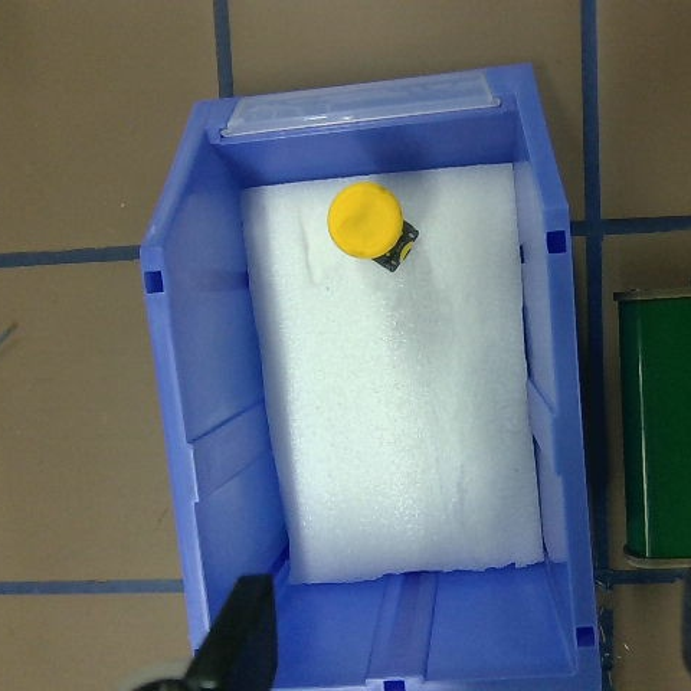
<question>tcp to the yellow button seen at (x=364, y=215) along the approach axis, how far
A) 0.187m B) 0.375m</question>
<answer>A) 0.187m</answer>
